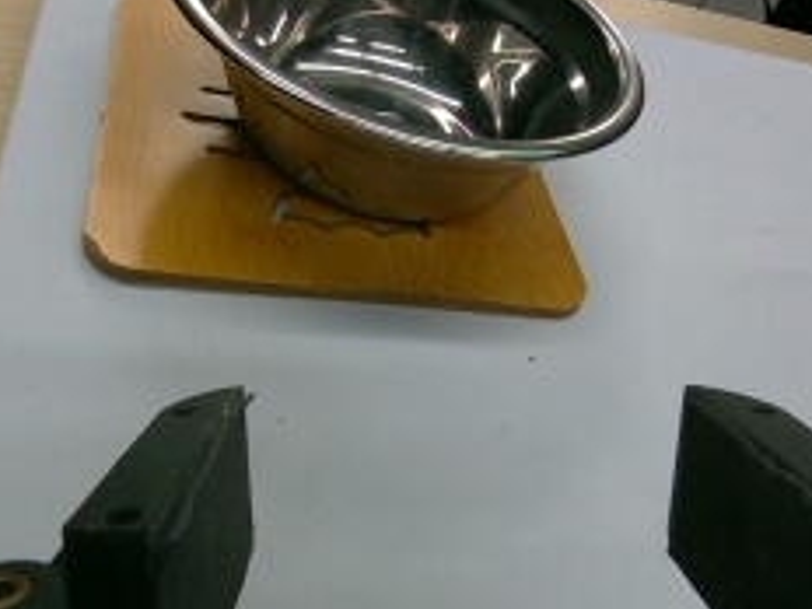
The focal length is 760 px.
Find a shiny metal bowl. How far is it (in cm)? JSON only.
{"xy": [407, 57], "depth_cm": 25.5}
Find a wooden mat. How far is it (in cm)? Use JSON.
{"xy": [362, 253], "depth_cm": 20.9}
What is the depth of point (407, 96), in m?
0.25
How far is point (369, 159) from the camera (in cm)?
18.8
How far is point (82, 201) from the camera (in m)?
0.20
